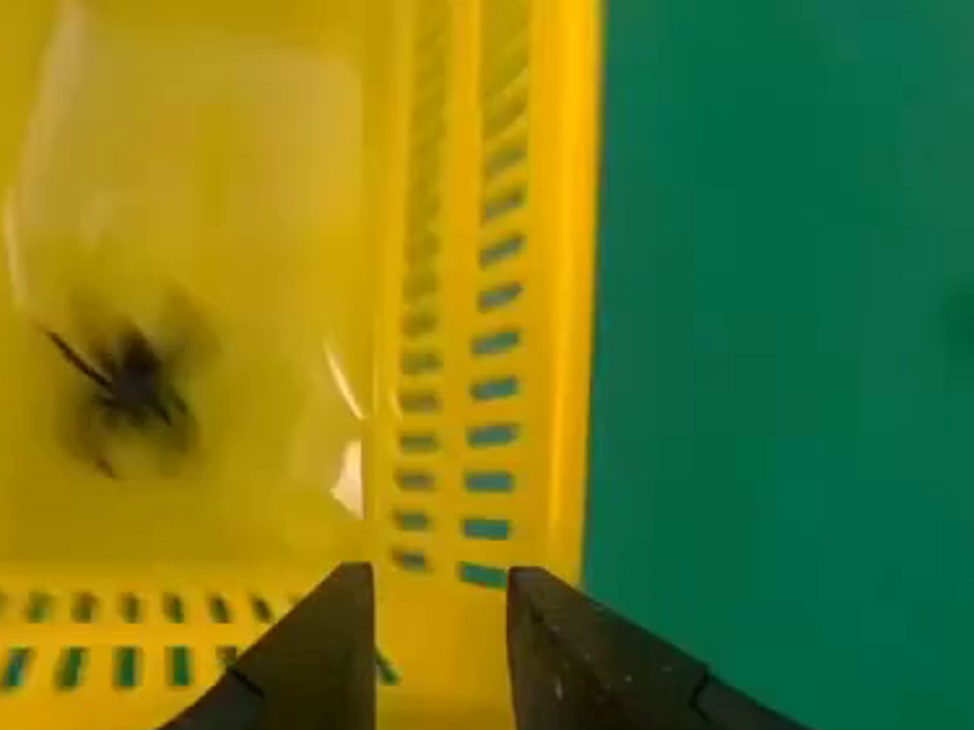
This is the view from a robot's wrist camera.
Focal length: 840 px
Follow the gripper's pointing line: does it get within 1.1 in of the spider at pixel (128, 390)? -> Nope
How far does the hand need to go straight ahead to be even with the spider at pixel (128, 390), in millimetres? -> 46 mm more.
